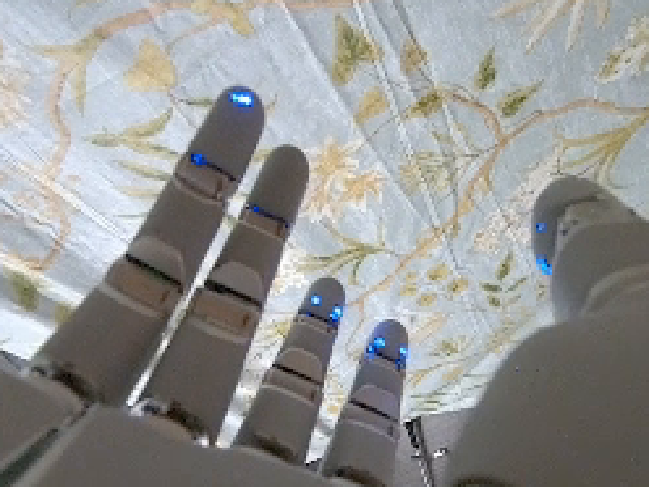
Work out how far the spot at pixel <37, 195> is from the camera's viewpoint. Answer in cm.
53.6

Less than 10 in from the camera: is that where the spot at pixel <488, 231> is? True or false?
false

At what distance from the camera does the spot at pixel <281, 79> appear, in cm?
50.3

